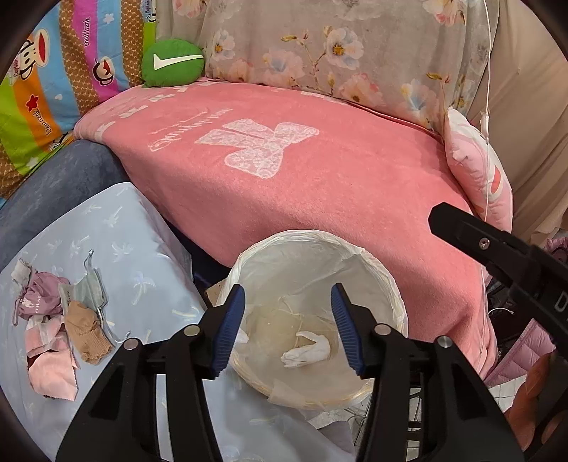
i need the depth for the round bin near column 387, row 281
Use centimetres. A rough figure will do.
The round bin near column 387, row 281 sits about 29 centimetres away.

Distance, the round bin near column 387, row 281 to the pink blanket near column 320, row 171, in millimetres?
About 240 millimetres, straight-line.

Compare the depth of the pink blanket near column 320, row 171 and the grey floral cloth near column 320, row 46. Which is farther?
Farther: the grey floral cloth

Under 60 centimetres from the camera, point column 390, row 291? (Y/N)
Y

